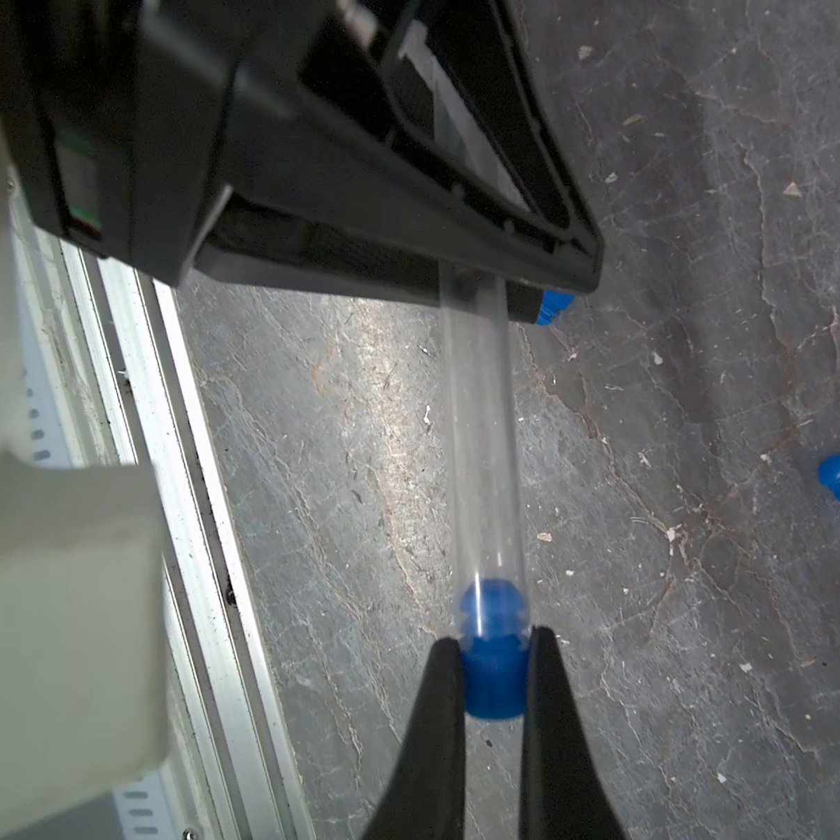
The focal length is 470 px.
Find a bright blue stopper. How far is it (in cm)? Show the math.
Position in the image: (495, 683)
Opposite edges: (461, 651), (528, 647)
Size in pixels = √((528 − 461)² + (651 − 647)²) = 67 px
True size ≈ 1.3 cm
Depth = focal length × true size ÷ size in pixels = 470 × 1.3 ÷ 67 = 9.1 cm
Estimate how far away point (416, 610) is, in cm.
23.3
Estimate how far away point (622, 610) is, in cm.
21.3
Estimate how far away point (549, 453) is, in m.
0.21
